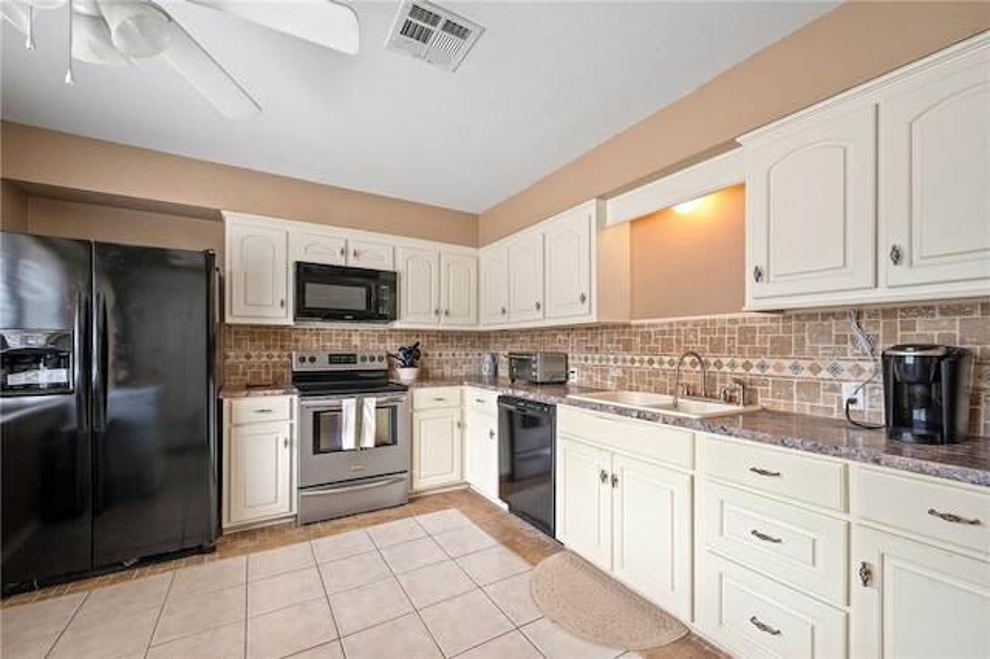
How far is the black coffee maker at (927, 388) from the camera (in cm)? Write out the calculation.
Edges: (928, 343), (928, 444)
True size ~ 32.0 cm
Apparent size = 444 - 343 = 101 px
Focal length ~ 420 px
Distance from the camera = focal length * true size / apparent size = 420 * 32.0 / 101 = 133.1 cm
